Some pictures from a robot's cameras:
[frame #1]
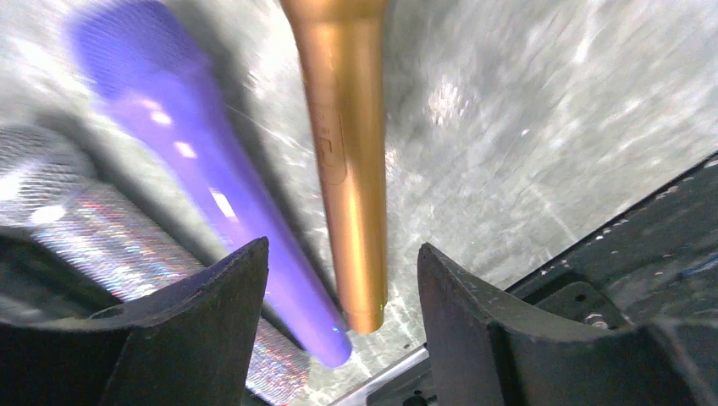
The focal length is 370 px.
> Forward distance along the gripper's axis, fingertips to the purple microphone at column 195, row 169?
1.5 inches
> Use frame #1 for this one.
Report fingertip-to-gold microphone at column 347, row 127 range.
2.0 inches
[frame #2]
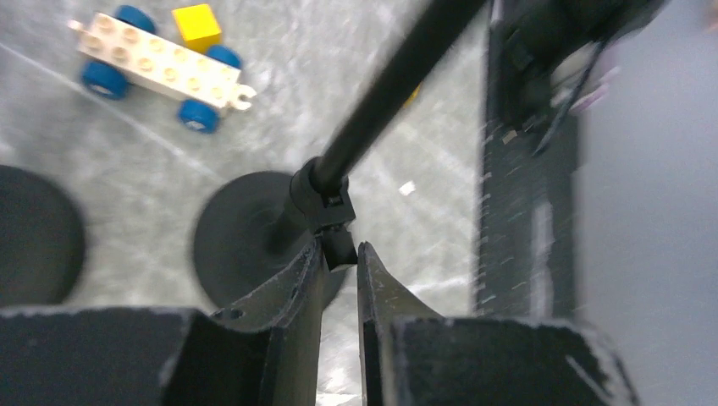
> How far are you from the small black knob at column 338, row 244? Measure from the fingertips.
0.7 inches
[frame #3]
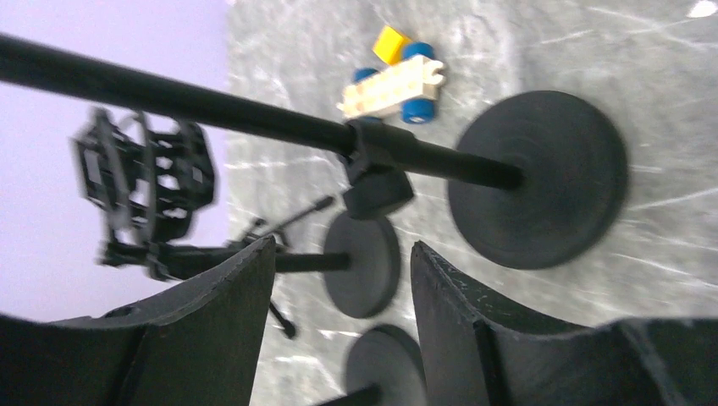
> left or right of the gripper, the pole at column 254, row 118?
Left
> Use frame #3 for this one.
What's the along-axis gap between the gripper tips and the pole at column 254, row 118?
0.9 inches
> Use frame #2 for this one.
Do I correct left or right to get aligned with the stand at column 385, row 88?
Right
